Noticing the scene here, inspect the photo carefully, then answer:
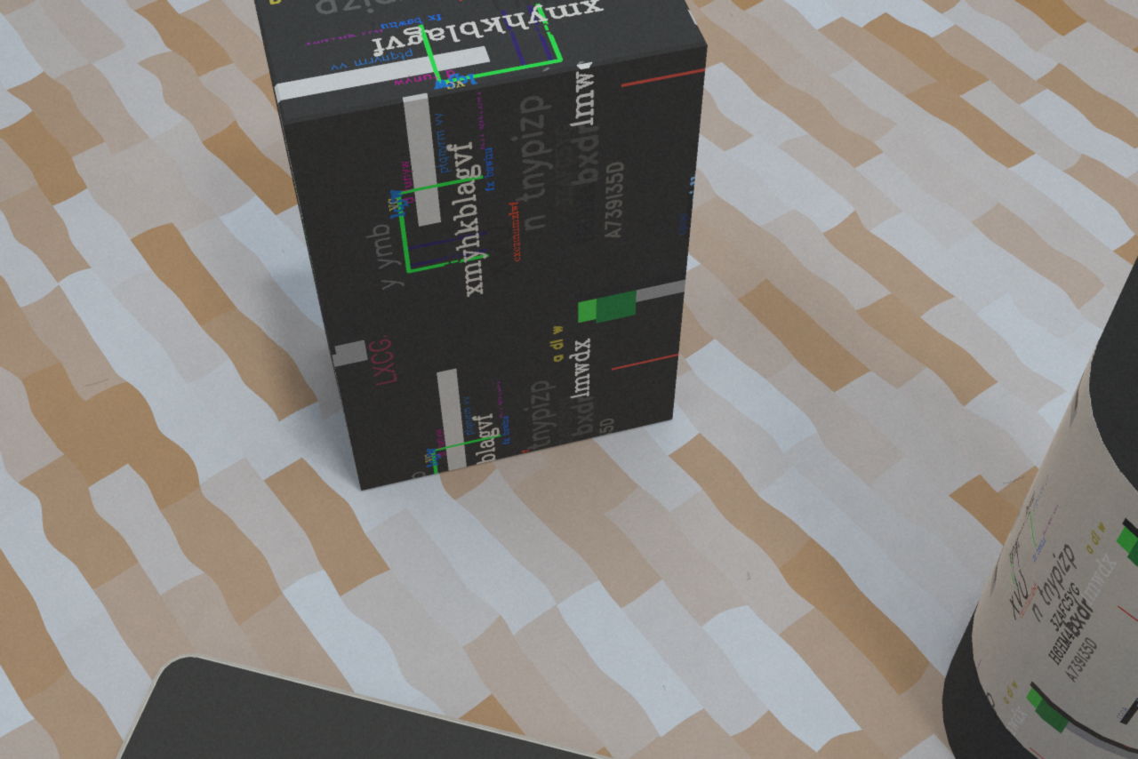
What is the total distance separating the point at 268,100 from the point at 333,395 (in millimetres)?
148

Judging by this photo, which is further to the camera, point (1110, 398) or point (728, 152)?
point (728, 152)

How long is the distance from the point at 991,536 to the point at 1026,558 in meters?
0.116

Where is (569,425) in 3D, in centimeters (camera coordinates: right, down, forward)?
(0.0, 1.5, 46.6)

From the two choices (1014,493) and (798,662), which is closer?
(798,662)

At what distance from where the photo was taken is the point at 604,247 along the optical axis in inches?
15.86

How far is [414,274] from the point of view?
39.1 centimetres

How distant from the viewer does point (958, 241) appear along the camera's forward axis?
0.528 m

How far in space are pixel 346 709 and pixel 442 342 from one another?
106mm

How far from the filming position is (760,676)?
425 millimetres

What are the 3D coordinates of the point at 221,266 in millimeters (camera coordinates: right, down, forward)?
(-123, -40, 521)

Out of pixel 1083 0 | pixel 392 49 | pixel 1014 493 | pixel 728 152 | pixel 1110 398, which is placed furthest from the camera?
pixel 1083 0

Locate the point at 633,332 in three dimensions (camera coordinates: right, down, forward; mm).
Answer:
(19, -14, 437)

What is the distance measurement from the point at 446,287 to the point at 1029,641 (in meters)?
0.174

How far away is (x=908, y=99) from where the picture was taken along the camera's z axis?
572mm

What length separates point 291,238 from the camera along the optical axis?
1.736 feet

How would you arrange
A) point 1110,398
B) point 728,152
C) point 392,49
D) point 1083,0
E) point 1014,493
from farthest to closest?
point 1083,0 > point 728,152 > point 1014,493 > point 392,49 > point 1110,398

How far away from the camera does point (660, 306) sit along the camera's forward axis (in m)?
0.430

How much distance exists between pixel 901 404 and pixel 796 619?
0.089 meters

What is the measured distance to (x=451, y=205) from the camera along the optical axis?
374mm

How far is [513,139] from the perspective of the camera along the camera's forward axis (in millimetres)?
362

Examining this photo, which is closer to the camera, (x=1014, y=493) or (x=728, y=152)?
(x=1014, y=493)

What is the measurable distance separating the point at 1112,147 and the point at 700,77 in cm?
26.1
